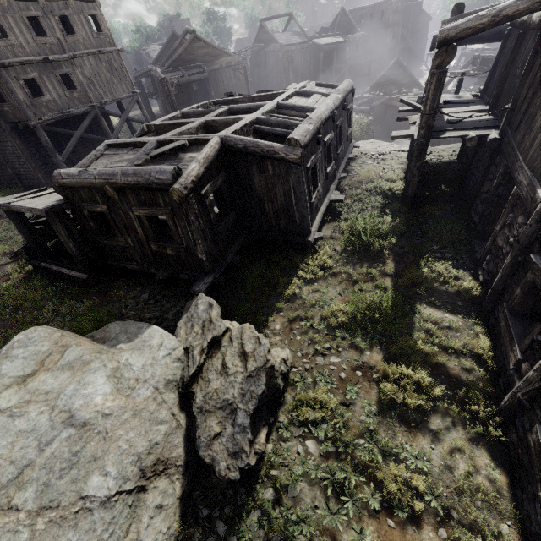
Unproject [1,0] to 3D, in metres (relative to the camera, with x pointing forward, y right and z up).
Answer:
(14.45, -14.38, 14.42)

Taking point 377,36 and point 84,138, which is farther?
point 377,36

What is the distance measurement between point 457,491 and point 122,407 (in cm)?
542

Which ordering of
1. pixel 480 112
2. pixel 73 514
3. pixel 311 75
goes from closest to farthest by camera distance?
pixel 73 514, pixel 480 112, pixel 311 75

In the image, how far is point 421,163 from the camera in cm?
928

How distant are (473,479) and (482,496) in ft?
0.71

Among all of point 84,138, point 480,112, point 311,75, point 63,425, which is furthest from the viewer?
point 311,75

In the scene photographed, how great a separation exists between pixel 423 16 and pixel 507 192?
59.8 metres

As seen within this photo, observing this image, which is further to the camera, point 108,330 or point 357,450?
point 108,330

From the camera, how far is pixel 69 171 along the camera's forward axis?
7.73m

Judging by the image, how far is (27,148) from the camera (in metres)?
17.7

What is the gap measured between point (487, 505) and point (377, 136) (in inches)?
1287

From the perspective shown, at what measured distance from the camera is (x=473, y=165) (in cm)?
1035

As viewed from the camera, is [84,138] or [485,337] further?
[84,138]

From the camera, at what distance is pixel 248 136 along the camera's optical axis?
891 centimetres

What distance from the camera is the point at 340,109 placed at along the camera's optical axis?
11320 millimetres

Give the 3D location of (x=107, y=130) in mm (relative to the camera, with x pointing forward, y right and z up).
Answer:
(20438, -12294, 10570)

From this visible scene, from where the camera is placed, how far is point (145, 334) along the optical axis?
5961 millimetres

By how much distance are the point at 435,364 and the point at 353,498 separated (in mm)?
3008

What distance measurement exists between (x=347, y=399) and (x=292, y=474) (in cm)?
166

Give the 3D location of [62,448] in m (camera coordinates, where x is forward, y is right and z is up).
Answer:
(3.99, -3.07, -2.62)

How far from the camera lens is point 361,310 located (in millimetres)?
6613

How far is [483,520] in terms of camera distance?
3826mm
